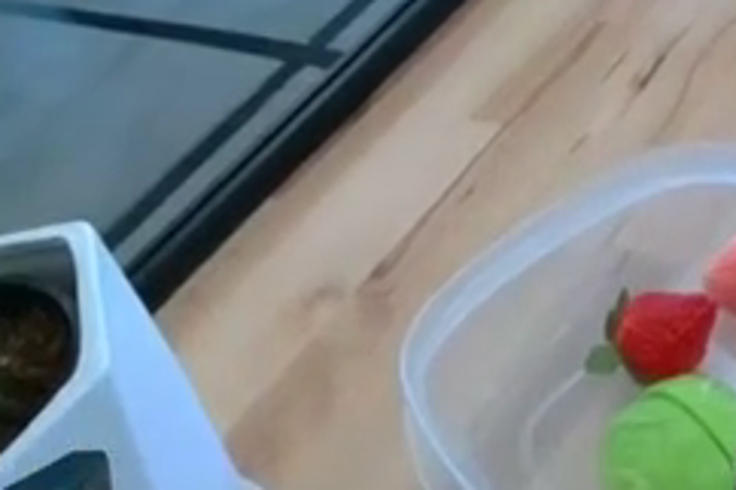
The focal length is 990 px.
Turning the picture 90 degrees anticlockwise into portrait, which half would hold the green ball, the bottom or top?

Top

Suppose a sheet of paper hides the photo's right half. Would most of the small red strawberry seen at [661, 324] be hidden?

Yes

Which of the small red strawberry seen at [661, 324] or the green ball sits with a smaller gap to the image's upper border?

The small red strawberry

